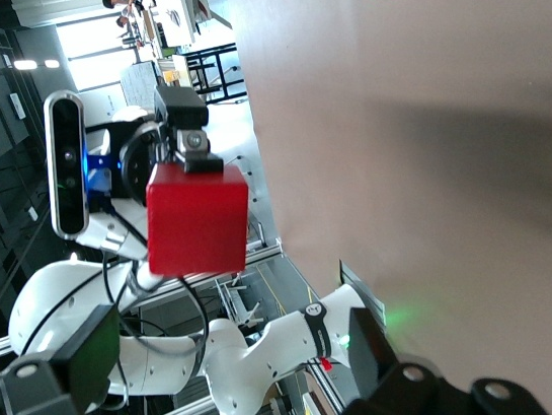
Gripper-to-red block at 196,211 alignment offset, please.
left 3.0 centimeters and up 2.7 centimeters
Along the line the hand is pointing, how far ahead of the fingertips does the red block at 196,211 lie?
8.3 centimeters
